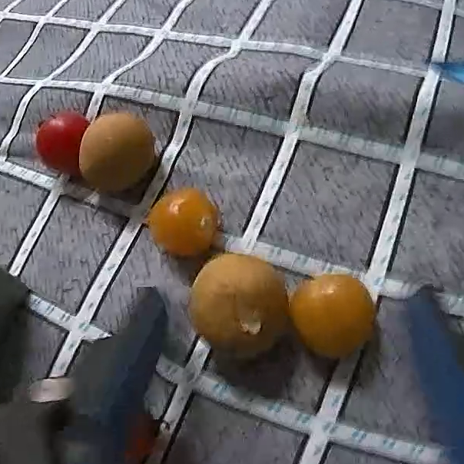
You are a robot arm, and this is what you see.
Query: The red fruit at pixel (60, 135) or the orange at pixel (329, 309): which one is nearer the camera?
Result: Should be the orange.
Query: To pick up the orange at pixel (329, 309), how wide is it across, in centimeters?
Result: Approximately 2.0 centimeters.
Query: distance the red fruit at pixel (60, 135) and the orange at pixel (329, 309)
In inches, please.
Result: Straight line: 4.3 inches.
